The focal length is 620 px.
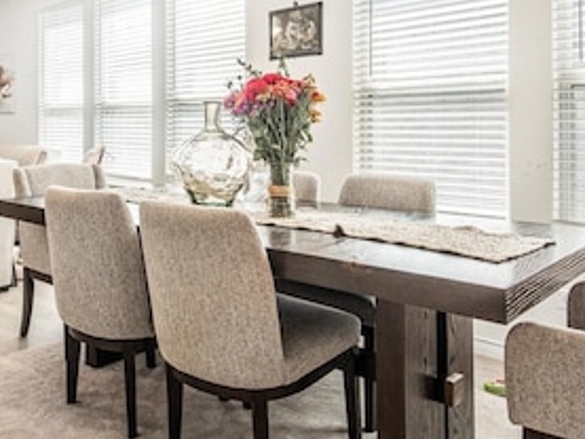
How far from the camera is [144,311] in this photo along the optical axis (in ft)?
7.22

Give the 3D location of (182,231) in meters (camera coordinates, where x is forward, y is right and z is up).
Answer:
(1.76, -0.32, -0.03)

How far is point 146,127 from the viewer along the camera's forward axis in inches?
197

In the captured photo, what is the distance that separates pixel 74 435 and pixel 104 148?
340cm

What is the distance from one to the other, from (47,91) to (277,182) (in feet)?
14.5

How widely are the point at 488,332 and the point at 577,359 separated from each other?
5.84ft

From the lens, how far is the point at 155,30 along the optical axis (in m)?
4.72

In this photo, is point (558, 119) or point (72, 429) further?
point (558, 119)

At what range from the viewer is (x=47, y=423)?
7.62 ft

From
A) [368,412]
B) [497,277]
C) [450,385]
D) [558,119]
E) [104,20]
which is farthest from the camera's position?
[104,20]

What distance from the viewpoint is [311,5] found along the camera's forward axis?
3.73m

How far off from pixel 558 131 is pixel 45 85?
4.85 metres

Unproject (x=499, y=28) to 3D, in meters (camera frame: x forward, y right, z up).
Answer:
(3.11, 0.99, 0.95)

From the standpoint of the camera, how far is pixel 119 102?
205 inches

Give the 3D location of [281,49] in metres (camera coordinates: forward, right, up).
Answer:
(3.85, -0.08, 1.09)

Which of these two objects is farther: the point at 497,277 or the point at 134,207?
the point at 134,207

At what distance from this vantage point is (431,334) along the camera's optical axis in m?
2.01

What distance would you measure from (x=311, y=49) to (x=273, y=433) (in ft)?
7.49

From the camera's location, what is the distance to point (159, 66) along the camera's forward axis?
4.74 metres

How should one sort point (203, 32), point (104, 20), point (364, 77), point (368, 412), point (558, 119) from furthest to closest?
point (104, 20)
point (203, 32)
point (364, 77)
point (558, 119)
point (368, 412)

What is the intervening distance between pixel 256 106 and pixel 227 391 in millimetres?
1012

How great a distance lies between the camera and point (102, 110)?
537 cm

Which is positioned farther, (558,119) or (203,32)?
(203,32)
